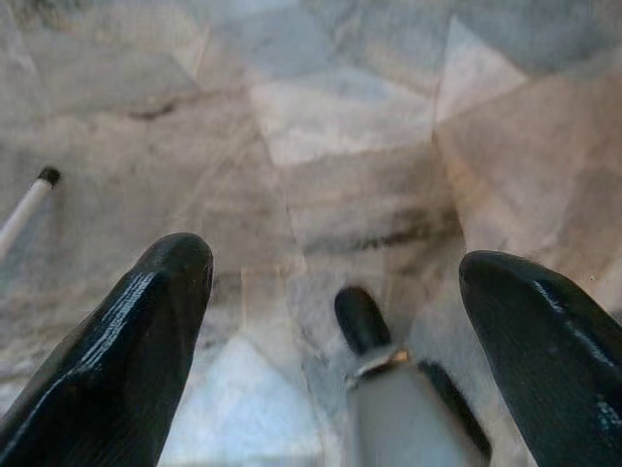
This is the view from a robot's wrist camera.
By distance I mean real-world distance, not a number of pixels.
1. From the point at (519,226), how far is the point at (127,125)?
68.7 centimetres
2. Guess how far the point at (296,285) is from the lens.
64.6 centimetres
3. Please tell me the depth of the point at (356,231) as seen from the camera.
64.8 centimetres
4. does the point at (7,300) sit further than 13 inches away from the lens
yes
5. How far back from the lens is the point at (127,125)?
68.1 centimetres
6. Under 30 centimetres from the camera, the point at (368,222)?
no
